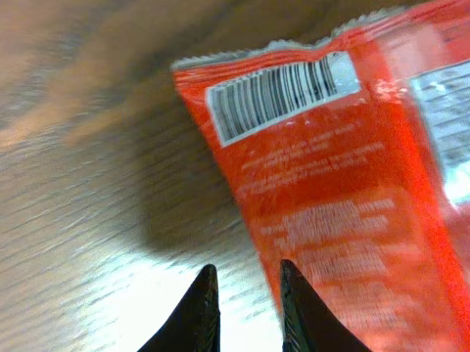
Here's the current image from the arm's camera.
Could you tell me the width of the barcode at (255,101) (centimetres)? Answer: 1.8 cm.
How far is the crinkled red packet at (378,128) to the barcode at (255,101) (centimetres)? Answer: 4.6 cm.
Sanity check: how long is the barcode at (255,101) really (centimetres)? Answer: 5.4 cm.
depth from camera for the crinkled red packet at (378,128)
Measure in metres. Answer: 0.116 m.
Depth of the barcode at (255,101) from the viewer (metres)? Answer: 0.116 m.
